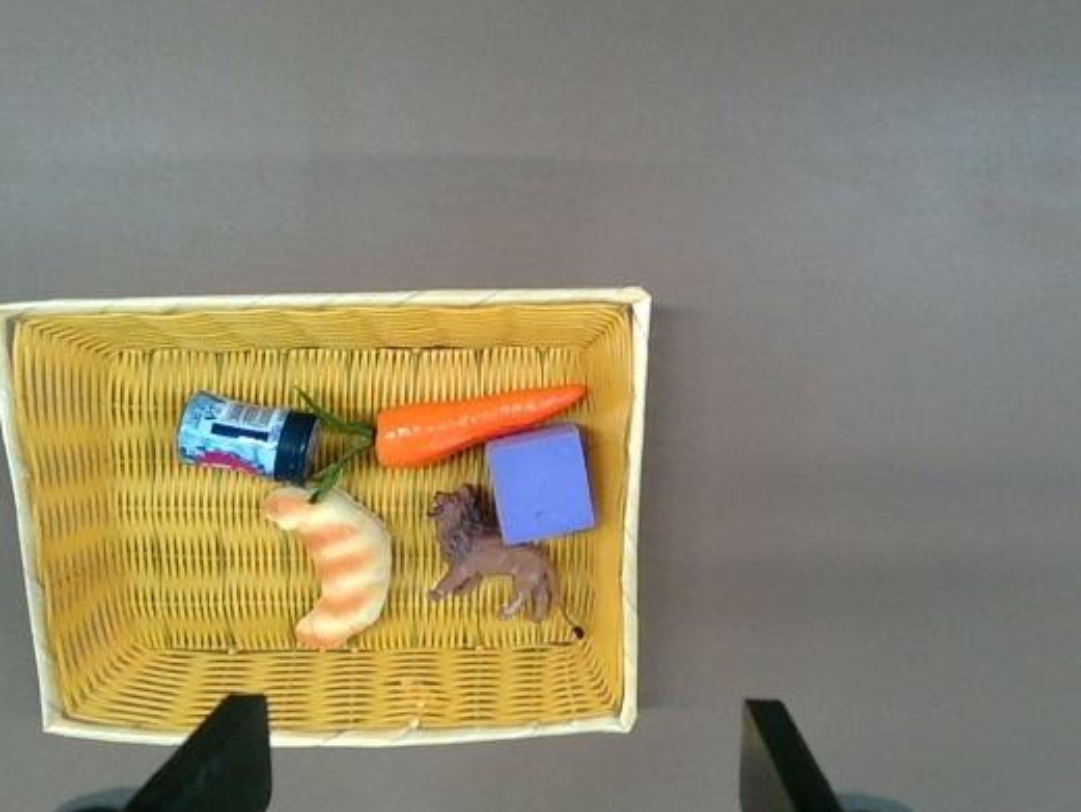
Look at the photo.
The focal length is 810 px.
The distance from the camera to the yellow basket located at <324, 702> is 543 mm.
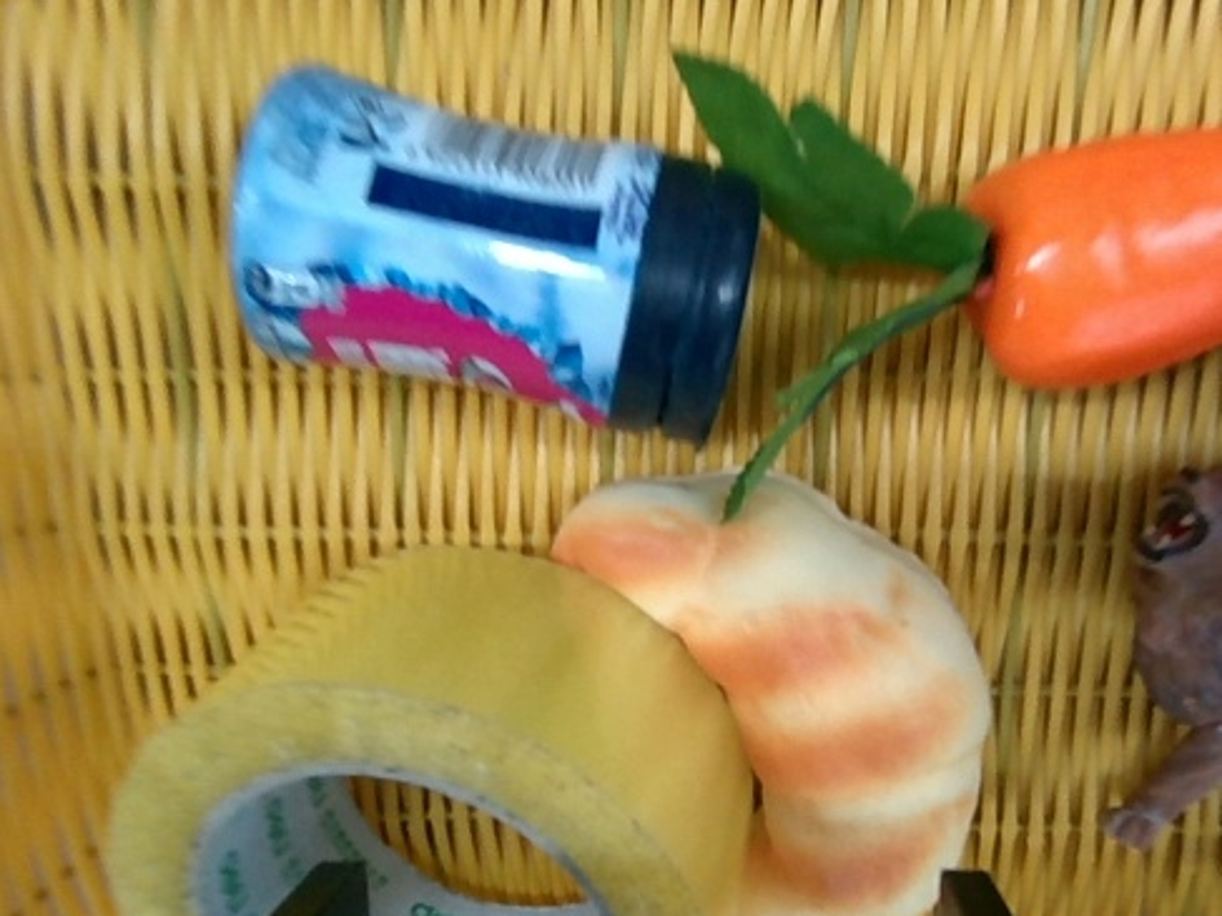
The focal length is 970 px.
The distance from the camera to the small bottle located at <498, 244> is 147 mm.
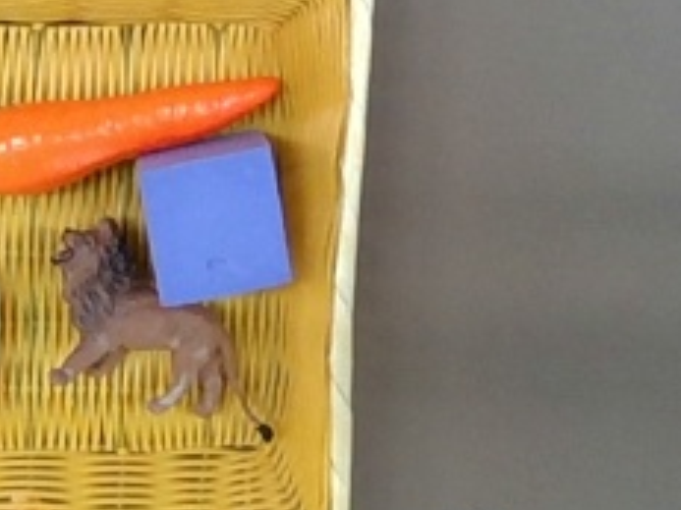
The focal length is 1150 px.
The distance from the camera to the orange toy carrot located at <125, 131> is 522 mm.
